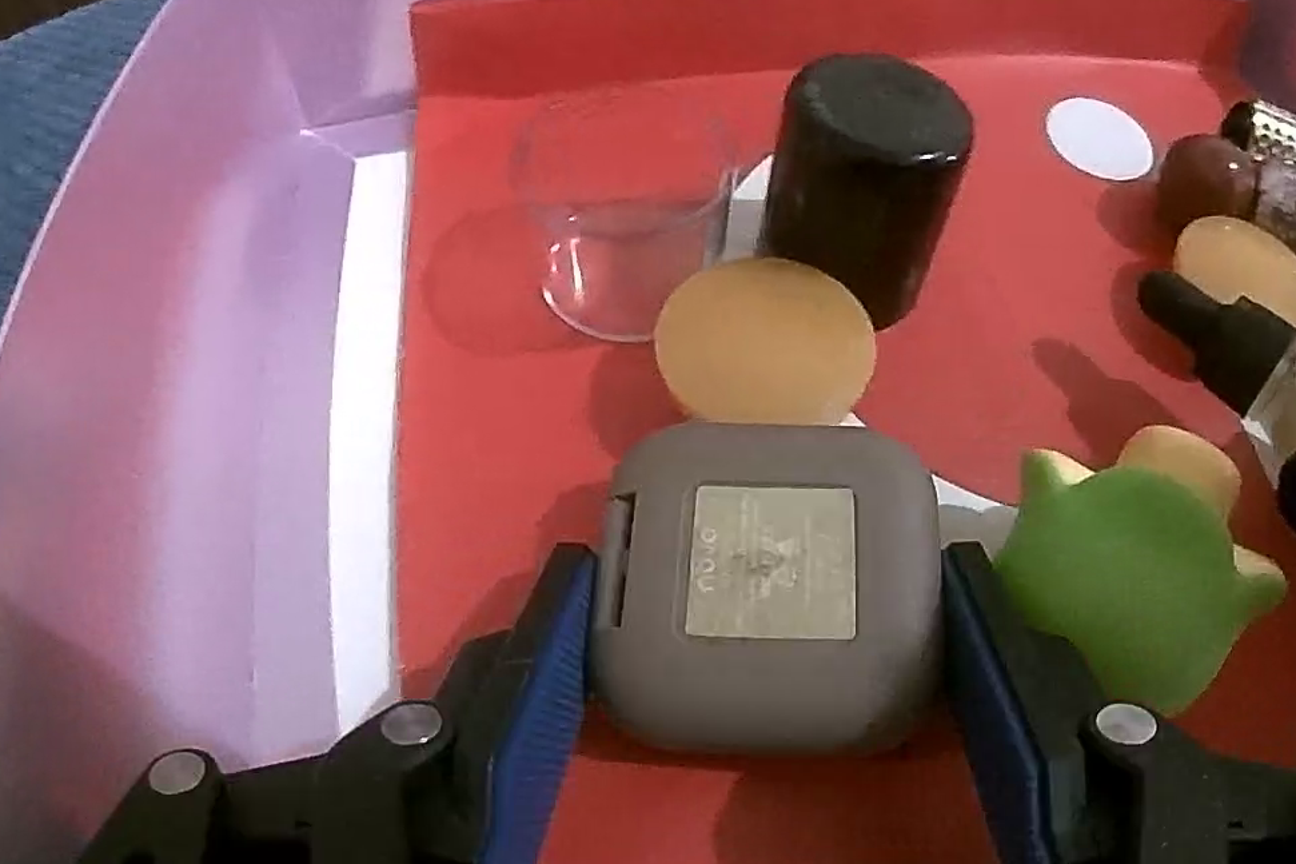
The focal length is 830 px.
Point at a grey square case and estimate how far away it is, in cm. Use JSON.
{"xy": [765, 605], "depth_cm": 10.5}
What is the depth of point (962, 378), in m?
0.160
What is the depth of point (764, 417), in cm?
13.1
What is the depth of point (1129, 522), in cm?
10.6
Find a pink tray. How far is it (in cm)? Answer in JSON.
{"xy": [144, 331], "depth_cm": 10.4}
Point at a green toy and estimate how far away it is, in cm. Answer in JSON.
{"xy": [1125, 585], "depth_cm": 10.2}
